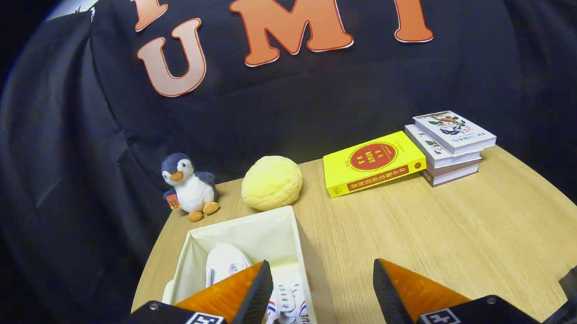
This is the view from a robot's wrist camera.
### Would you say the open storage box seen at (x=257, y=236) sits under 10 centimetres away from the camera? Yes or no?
no

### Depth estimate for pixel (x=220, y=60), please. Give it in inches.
The z-distance from the camera to pixel (x=220, y=60) is 26.5 inches.

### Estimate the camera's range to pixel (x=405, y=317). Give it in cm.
In this image, the depth of pixel (x=405, y=317) is roughly 6.7 centimetres.

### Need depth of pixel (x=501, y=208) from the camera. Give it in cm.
Pixel (x=501, y=208) is at a depth of 31.8 centimetres.

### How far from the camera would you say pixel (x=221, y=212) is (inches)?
In camera coordinates, pixel (x=221, y=212) has a depth of 24.8 inches.

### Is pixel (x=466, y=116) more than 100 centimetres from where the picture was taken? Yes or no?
no

